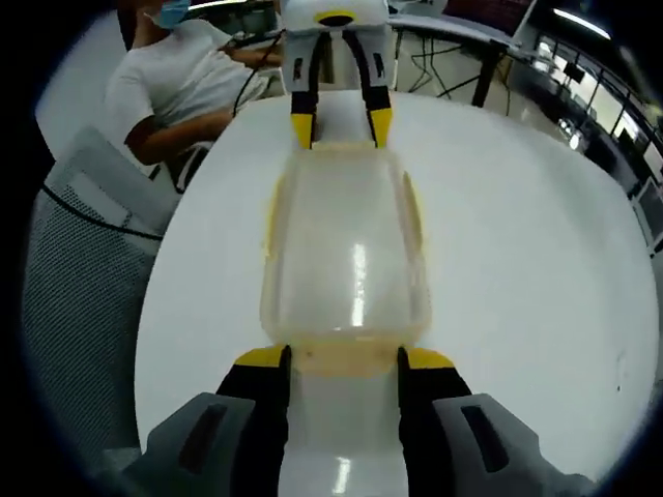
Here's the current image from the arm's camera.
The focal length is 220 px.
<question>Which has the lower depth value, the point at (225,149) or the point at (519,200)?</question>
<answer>the point at (519,200)</answer>
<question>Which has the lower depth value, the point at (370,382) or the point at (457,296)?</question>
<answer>the point at (370,382)</answer>
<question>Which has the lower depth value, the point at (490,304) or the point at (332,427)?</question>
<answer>the point at (332,427)</answer>
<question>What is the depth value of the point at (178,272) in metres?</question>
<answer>0.156 meters</answer>
